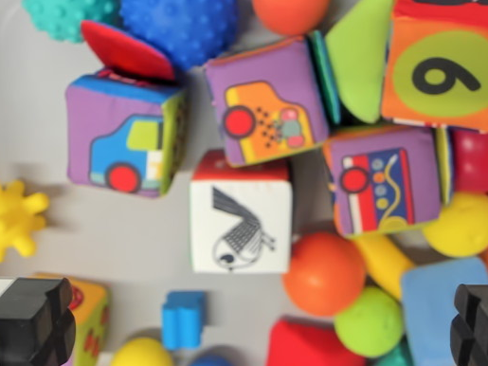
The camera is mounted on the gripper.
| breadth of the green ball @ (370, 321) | 5.8cm |
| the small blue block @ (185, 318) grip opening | 3.8cm |
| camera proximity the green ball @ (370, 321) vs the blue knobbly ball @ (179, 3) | the blue knobbly ball |
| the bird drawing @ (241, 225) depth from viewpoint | 36.7cm |
